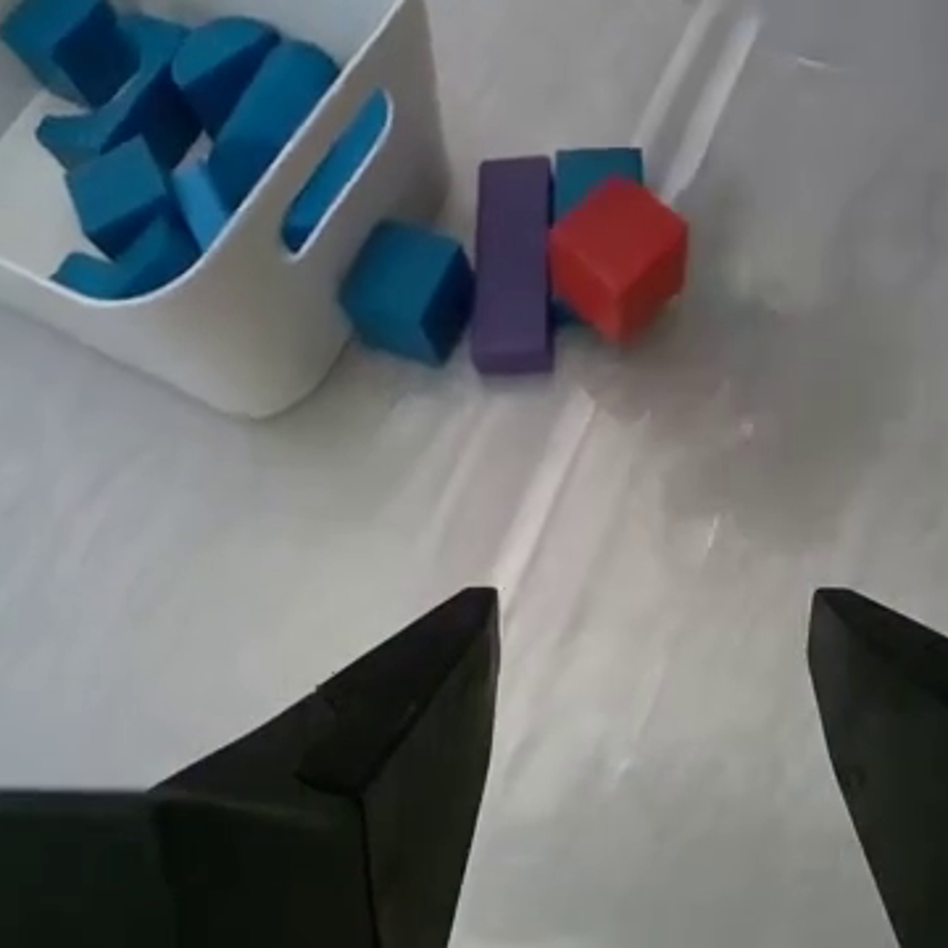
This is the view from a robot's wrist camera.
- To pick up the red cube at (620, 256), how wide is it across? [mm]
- 41 millimetres
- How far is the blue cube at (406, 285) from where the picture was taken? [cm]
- 25.9 centimetres
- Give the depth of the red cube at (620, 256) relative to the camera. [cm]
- 23.6 centimetres
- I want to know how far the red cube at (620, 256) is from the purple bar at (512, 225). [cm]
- 5.8 centimetres
